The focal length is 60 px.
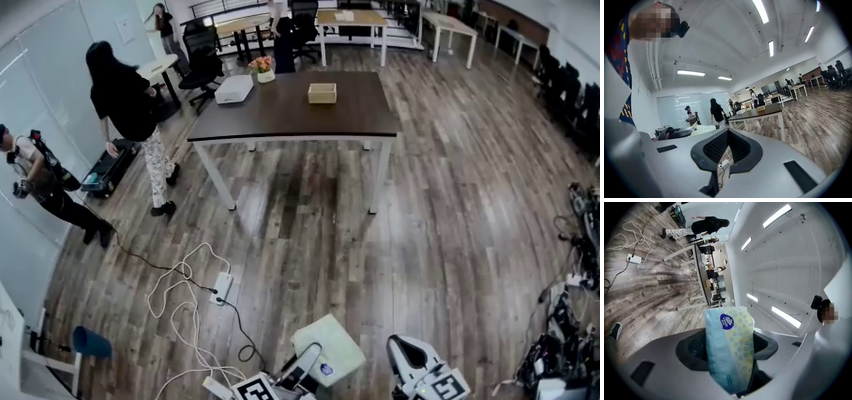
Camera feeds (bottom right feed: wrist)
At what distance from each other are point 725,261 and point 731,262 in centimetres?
175.5

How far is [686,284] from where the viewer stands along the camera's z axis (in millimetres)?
1560

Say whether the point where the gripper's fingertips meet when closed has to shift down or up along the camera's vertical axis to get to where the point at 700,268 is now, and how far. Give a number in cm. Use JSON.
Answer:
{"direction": "up", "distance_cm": 63.7}

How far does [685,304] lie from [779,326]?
415.2 cm

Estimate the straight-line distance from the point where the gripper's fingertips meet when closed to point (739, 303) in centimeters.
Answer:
534.0

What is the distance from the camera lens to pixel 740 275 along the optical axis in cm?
445.8

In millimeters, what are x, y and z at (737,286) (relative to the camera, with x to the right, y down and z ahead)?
(837, -1067, 4764)

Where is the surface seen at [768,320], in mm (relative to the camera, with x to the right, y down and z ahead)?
(2518, 1300, 3089)

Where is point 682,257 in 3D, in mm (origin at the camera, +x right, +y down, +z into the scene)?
(-1500, -1402, 1370)

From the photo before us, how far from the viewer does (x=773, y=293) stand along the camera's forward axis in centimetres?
255.8

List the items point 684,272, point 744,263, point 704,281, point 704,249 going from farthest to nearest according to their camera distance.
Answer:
point 744,263 > point 704,249 > point 684,272 > point 704,281

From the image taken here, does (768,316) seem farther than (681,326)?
Yes

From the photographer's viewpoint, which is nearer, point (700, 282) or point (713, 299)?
point (700, 282)

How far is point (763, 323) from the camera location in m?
3.563

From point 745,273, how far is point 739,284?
3.303 ft

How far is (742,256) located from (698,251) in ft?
13.886

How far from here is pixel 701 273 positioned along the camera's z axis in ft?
3.140

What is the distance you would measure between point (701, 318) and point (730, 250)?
4.872m

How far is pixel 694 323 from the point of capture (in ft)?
5.126

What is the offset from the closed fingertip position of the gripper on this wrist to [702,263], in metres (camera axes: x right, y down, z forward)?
(-0.594, -0.903, 1.064)

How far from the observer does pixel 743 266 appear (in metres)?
4.196

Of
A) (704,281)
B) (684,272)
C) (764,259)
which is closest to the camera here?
(704,281)

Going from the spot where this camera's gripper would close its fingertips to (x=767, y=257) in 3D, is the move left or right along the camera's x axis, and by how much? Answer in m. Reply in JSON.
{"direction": "right", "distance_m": 2.010}

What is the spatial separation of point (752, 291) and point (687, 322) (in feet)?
14.553

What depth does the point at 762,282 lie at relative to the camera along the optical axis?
314.3 centimetres

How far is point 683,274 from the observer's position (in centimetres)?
147.3

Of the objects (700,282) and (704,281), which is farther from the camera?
(704,281)
